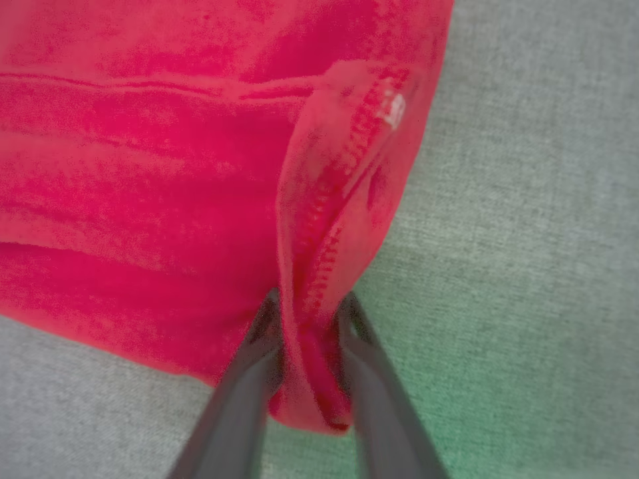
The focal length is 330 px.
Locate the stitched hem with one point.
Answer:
(341,173)

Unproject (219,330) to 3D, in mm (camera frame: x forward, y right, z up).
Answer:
(92, -28, -26)

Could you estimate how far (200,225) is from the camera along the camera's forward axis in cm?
9.0

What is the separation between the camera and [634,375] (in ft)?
0.317

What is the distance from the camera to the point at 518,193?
98 mm

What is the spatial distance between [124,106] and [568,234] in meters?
0.134

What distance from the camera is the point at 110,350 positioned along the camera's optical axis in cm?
9.2

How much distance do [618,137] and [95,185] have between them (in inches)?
6.14

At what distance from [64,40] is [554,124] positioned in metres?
0.152

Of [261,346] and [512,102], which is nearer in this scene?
[261,346]

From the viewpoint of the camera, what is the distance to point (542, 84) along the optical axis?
0.100m

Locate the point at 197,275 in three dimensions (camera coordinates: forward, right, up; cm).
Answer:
(9.2, -3.5, -1.0)

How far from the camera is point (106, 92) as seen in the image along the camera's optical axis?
0.090m

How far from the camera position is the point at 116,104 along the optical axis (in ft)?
0.295

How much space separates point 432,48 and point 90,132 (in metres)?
0.102

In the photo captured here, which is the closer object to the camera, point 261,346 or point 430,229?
point 261,346

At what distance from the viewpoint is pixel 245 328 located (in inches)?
3.61
